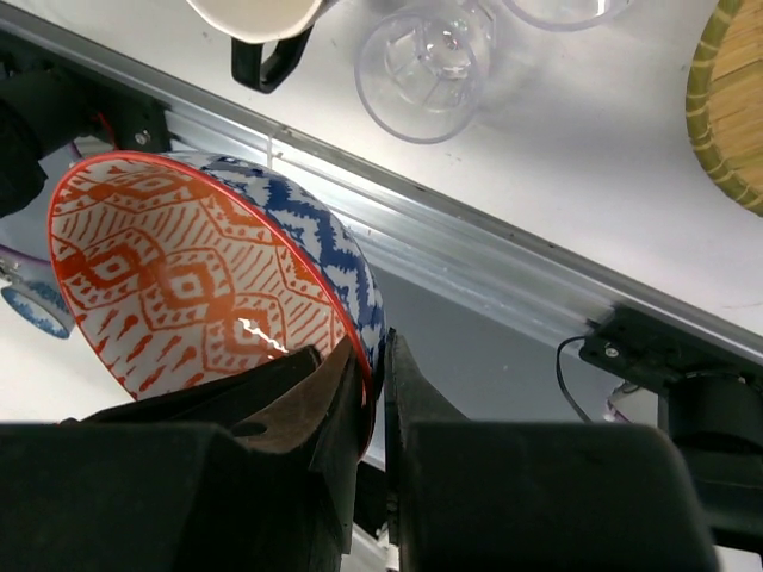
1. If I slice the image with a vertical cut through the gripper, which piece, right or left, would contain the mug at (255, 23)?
Left.
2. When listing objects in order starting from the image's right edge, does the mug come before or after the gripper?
After.
